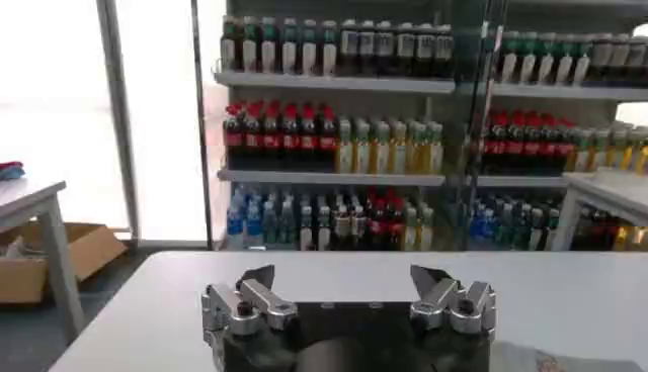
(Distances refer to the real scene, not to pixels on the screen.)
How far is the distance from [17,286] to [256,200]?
116.9cm

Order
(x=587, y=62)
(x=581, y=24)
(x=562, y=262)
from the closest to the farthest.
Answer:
(x=562, y=262), (x=587, y=62), (x=581, y=24)

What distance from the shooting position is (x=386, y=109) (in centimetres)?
161.0

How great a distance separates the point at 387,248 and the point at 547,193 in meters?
0.85

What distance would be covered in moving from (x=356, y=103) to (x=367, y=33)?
0.41 m

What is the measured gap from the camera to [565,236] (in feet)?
4.09

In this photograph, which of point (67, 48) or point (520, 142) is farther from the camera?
point (67, 48)

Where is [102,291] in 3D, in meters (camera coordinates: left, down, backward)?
(1.121, 0.512, -1.670)

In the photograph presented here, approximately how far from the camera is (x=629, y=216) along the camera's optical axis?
98.9 cm

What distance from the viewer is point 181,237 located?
2046 millimetres

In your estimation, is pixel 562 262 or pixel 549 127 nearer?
pixel 562 262

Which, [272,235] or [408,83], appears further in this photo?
[272,235]

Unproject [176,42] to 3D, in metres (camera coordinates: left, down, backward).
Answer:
(0.762, -0.757, -1.705)

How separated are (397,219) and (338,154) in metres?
0.37

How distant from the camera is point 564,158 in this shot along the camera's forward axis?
137.3 centimetres

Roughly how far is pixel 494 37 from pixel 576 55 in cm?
46.0

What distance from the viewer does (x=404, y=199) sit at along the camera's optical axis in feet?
4.85

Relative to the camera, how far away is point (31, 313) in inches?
59.44

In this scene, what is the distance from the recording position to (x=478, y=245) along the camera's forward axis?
142.3 centimetres

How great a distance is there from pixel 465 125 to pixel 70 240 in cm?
213.6

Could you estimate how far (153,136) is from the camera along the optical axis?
184.6 centimetres

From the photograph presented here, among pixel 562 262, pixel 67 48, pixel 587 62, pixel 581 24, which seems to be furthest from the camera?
pixel 67 48

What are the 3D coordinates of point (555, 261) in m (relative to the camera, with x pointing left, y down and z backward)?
(-0.402, 0.124, -0.578)
